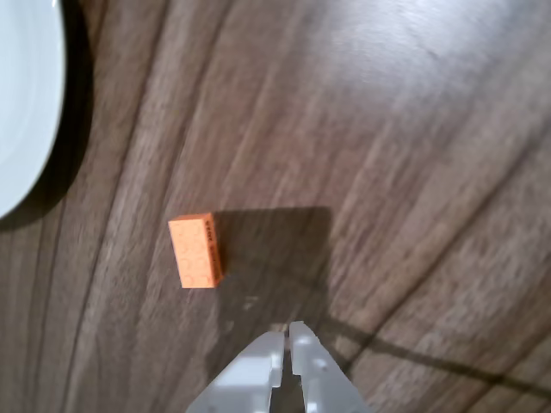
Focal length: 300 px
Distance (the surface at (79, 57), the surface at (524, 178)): 0.21 m
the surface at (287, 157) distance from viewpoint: 0.14 m
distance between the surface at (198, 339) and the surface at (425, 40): 0.18 m
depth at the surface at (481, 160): 0.12 m
